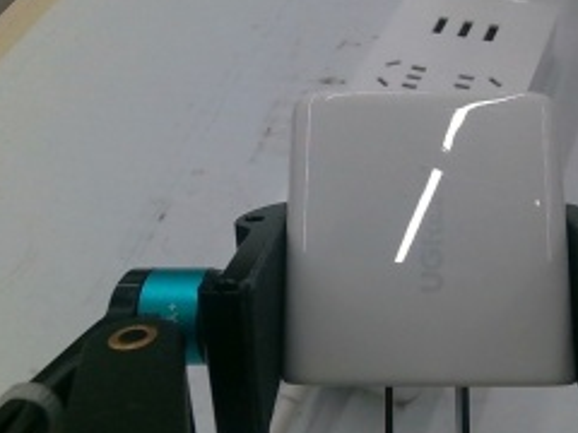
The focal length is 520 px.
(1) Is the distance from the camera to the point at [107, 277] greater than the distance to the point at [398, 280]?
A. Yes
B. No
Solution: A
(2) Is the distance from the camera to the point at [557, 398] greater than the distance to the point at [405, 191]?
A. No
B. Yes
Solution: B
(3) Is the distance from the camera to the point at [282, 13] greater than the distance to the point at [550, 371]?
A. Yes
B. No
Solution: A
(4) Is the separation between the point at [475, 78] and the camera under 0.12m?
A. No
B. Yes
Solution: A
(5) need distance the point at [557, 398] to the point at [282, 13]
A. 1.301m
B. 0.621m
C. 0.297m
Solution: C
